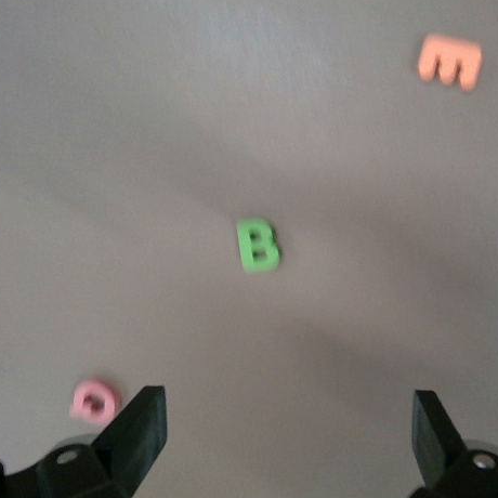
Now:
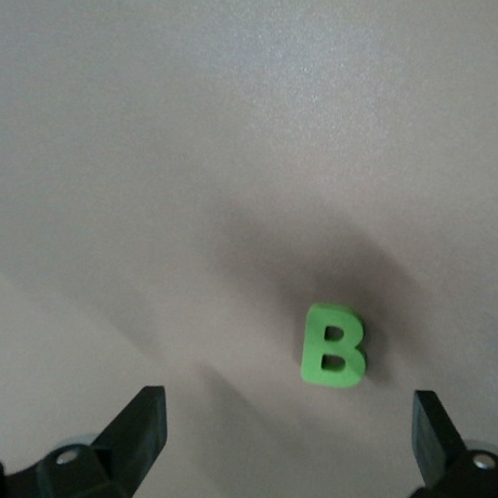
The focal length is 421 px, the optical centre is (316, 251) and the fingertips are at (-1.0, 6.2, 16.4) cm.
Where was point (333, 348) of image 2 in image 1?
[257, 244]
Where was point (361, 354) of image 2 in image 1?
[274, 244]
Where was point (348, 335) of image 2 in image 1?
[263, 233]
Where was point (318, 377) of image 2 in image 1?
[252, 265]
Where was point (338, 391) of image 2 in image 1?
[269, 274]
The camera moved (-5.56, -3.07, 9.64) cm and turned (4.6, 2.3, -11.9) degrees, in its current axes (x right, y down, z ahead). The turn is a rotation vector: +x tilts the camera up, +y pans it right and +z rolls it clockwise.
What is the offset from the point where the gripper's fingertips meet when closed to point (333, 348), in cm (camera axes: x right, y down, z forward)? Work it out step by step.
Same point in image 1: (257, 244)
Lens distortion: small
With the camera's turn undone = (257, 244) rotated by (-4.6, -2.3, 11.9) degrees = (239, 264)
Parallax in x = 239 − 333 = -94 px
Pixels from centre = 239 − 316 = -77 px
Depth = (focal length × move right − pixels from centre × move ahead) / parallax = (421 × (-5.56) − (-77) × 9.64) / (-94) = (-2340.76 − (-742.28)) / (-94) = -1598.48 / (-94) = 17.0 cm
Right of the camera = (x − centre x) × depth / focal length = (333 − 316) × 17.0 / 421 = 0.7 cm
Down from the camera = (y − centre y) × depth / focal length = (348 − 251) × 17.0 / 421 = 3.9 cm
From the fingertips = (right, down, depth) − fingertips = (0.7, 3.9, 17.0) − (-1.0, 6.2, 16.4) = (1.7, -2.3, 0.6) cm
Would closing now pinch that exact spot? no
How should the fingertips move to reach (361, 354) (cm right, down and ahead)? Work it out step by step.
Same point in image 1: (274, 244)
Lens distortion: small
With the camera's turn undone = (274, 244) rotated by (-4.6, -2.3, 11.9) degrees = (256, 267)
Parallax in x = 256 − 361 = -105 px
Pixels from centre = 256 − 316 = -60 px
Depth = (focal length × move right − pixels from centre × move ahead) / parallax = (421 × (-5.56) − (-60) × 9.64) / (-105) = (-2340.76 − (-578.4)) / (-105) = -1762.36 / (-105) = 16.8 cm
Right of the camera = (x − centre x) × depth / focal length = (361 − 316) × 16.8 / 421 = 1.8 cm
Down from the camera = (y − centre y) × depth / focal length = (354 − 251) × 16.8 / 421 = 4.1 cm
From the fingertips = (right, down, depth) − fingertips = (1.8, 4.1, 16.8) − (-1.0, 6.2, 16.4) = (2.8, -2.1, 0.4) cm
Would closing now pinch that exact spot? no
